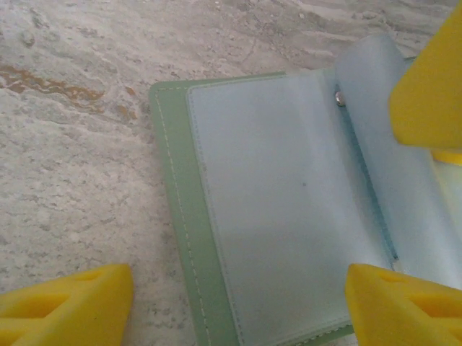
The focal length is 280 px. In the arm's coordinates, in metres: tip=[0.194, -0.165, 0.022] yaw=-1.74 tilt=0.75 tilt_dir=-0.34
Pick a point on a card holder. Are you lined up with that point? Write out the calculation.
Card holder: pixel (289, 216)
Going straight down, the gripper lands at: (237, 279)
Gap right in the image: about 0.020 m
Gap up in the image: about 0.022 m
Image right, in the arm's axes = (cos(yaw), sin(yaw)) = (cos(-1.74), sin(-1.74)) = (-0.168, -0.986)
Image up, in the arm's axes = (-sin(yaw), cos(yaw)) = (0.986, -0.168)
Move = gap right * image right + gap up * image up = 0.020 * (-0.168, -0.986) + 0.022 * (0.986, -0.168) = (0.018, -0.023) m
Target = tip + move = (0.194, -0.165) + (0.018, -0.023) = (0.212, -0.188) m
Distance to move = sqrt(0.018^2 + (-0.023)^2) = 0.029 m
Lined up (within 0.02 m)? 0.029 >= 0.02, so no
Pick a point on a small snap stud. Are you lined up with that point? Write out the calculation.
Small snap stud: pixel (338, 96)
Going straight down, the gripper lands at: (237, 279)
Gap right in the image: about 0.040 m
Gap up in the image: about 0.069 m
Image right, in the arm's axes = (cos(yaw), sin(yaw)) = (cos(-1.74), sin(-1.74)) = (-0.168, -0.986)
Image up, in the arm's axes = (-sin(yaw), cos(yaw)) = (0.986, -0.168)
Move = gap right * image right + gap up * image up = 0.040 * (-0.168, -0.986) + 0.069 * (0.986, -0.168) = (0.061, -0.051) m
Target = tip + move = (0.194, -0.165) + (0.061, -0.051) = (0.255, -0.216) m
Distance to move = sqrt(0.061^2 + (-0.051)^2) = 0.080 m
Lined up (within 0.02 m)? 0.080 >= 0.02, so no
